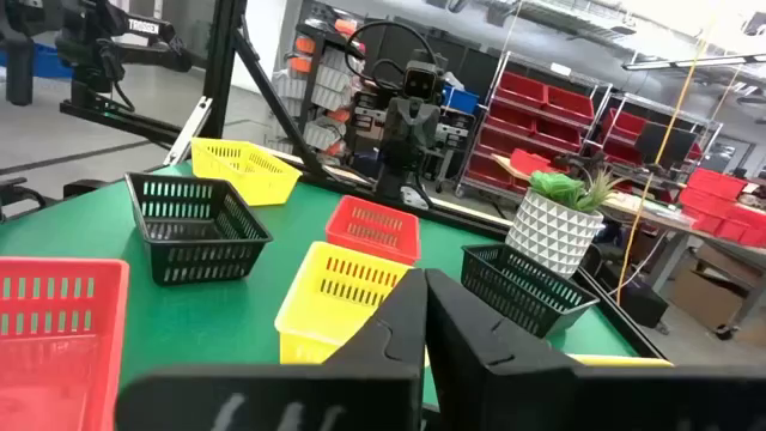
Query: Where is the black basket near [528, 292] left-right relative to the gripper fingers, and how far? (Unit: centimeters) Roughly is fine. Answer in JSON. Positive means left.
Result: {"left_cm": -15}
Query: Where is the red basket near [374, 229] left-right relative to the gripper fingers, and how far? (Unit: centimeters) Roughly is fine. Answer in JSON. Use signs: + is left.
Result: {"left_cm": 3}
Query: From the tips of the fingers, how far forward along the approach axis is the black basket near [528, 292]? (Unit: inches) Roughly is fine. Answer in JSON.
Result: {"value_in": 11}
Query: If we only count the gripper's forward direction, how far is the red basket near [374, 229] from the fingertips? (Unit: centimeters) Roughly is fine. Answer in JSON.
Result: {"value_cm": 42}
